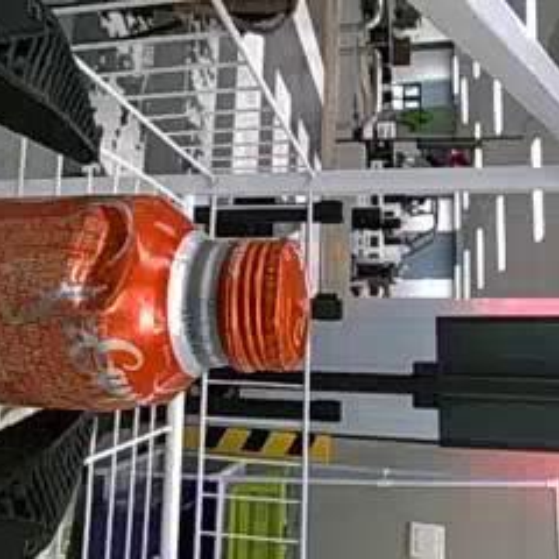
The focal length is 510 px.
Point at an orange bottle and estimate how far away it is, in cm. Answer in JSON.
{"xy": [68, 303], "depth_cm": 12.7}
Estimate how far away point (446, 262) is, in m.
7.535
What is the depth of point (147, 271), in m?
0.130
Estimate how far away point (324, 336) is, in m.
1.965
